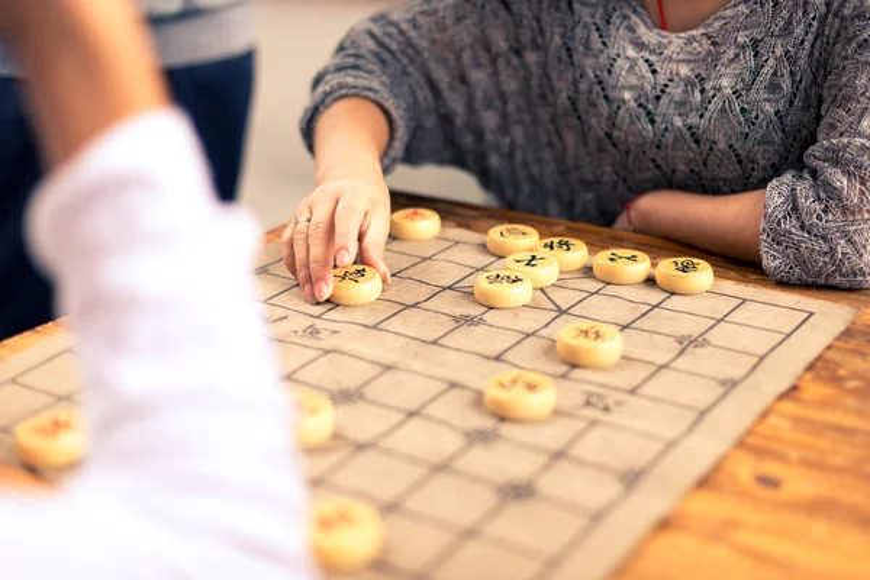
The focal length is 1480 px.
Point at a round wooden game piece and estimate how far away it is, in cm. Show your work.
Position in the image: (347, 534)
Opposite edges: (325, 499), (366, 566)
Size in the image = √((366 - 325)² + (566 - 499)²) = 79 px
Real size ≈ 4.2 cm
Depth = focal length · real size / size in the image = 1480 · 4.2 / 79 = 78.7 cm
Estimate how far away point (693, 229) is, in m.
1.161
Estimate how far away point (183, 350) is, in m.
0.701
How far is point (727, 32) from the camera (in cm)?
118.0
